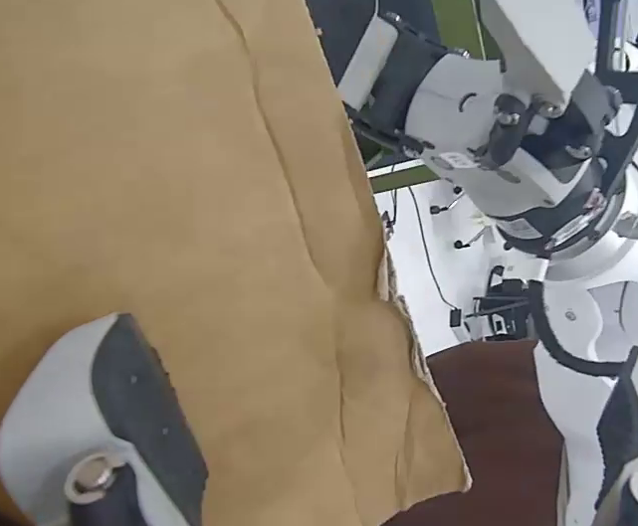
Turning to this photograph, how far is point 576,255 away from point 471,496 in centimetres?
62.3

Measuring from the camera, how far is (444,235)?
299.0cm

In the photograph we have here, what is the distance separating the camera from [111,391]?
0.310 feet

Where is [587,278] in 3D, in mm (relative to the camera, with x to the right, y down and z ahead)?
(143, 7, 238)

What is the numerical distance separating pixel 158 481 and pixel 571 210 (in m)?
0.194

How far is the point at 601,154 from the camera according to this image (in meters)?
0.215

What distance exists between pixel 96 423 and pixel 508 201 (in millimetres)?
181

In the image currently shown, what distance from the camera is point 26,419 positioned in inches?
3.42

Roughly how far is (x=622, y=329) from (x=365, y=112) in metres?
0.194

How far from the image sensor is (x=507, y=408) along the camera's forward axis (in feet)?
2.430

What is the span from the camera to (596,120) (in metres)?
0.177

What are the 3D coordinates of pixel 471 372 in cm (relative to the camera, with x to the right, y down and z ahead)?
(27.6, 19.7, 82.7)

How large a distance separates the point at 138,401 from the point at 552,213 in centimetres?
18.0

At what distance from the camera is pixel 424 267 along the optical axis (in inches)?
103.94

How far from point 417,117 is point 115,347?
0.159m

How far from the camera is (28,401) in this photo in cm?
9.0

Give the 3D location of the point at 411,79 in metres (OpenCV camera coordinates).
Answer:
(0.040, -0.080, 0.213)

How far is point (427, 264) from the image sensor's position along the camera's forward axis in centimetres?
269.7
